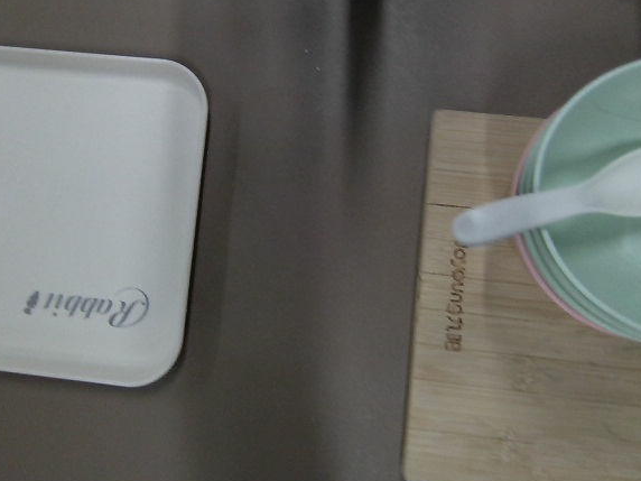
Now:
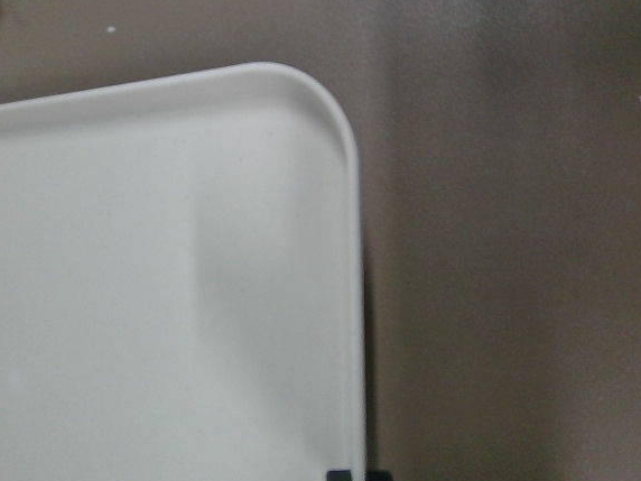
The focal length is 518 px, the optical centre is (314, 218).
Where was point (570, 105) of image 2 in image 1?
[275, 50]
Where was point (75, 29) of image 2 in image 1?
out of view
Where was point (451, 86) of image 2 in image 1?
[214, 32]
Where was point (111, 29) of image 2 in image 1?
out of view
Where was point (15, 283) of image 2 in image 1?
out of view
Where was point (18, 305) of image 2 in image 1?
out of view
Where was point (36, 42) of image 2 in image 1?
out of view
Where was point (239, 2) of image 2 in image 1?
out of view
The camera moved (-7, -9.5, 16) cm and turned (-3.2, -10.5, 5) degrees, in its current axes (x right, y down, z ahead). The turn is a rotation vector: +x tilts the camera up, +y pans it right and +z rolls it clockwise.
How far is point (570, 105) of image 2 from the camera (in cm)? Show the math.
In image 1: (275, 50)
Lens distortion: small
Without the rotation = (275, 50) rotated by (3.2, 10.5, -5) degrees = (354, 17)
Disparity in x = 354 − 570 = -216 px
Pixels from centre = 354 − 314 = 40 px
Depth = (focal length × move right − pixels from centre × move ahead) ÷ disparity = (518 × (-7) − 40 × 16) ÷ (-216) = (-3626 − 640) ÷ (-216) = -4266 ÷ (-216) = 19.8 cm
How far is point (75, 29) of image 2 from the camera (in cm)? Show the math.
In image 1: out of view, so can't triangulate
Depth by eye ≈ 25.0 cm
